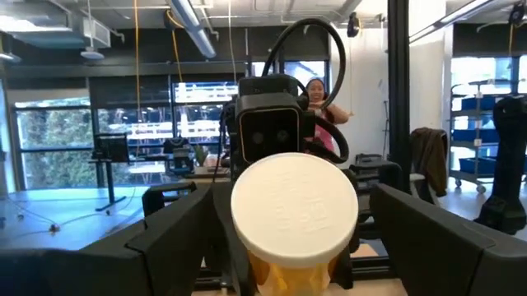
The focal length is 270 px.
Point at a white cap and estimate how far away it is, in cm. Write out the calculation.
Location: (295, 205)
Opposite edges: (231, 210), (357, 210)
Size in the image = 357 − 231 = 126 px
Physical size ≈ 4.1 cm
Distance from the camera = focal length × physical size / size in the image = 270 × 4.1 / 126 = 8.8 cm
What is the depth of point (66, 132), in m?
3.90
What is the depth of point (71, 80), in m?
3.89
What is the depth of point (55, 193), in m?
3.88
